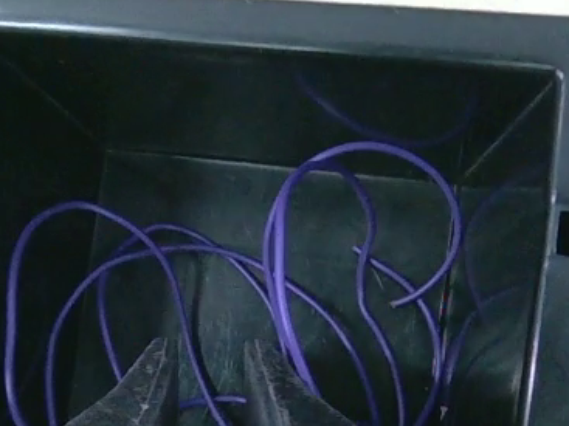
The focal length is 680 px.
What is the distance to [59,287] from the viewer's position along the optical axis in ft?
0.535

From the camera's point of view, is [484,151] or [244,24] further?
[484,151]

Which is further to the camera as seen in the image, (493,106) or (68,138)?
(68,138)

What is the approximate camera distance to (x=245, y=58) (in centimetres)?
12.1

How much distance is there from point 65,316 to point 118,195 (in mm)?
37

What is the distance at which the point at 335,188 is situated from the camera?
0.186 metres

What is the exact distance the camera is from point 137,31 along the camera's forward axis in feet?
0.387

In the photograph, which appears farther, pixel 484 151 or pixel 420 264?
pixel 420 264

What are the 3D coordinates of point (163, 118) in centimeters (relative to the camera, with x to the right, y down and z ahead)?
(-2.8, -2.2, 15.6)

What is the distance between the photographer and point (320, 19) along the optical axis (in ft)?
0.385

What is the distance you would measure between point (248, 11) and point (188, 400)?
10.2cm

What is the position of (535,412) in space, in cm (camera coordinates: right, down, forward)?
(3.8, 3.1, 10.4)

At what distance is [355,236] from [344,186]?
1.4cm

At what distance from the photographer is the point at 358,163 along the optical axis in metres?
0.177

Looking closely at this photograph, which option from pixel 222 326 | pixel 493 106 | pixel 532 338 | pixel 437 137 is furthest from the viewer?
pixel 222 326

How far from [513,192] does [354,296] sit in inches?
2.45

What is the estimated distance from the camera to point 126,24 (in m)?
0.118

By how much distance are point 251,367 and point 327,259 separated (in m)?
0.063

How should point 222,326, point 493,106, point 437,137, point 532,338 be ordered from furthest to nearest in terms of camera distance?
point 222,326, point 437,137, point 493,106, point 532,338

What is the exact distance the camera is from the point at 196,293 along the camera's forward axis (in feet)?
0.594

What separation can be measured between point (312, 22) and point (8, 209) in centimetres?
7.2

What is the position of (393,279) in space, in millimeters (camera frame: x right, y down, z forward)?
(28, 18, 180)

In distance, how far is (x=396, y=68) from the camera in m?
0.119
